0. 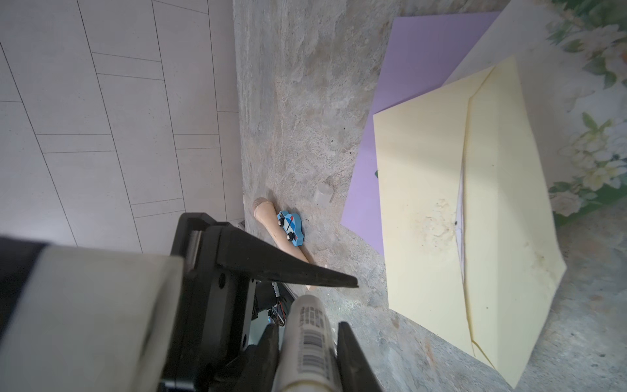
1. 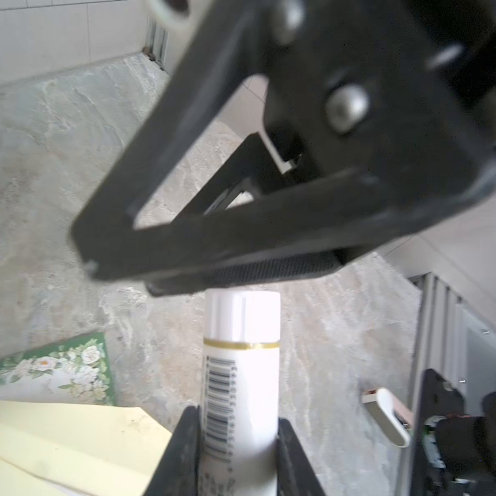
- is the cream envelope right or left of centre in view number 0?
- Right
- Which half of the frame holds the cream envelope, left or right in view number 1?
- Left
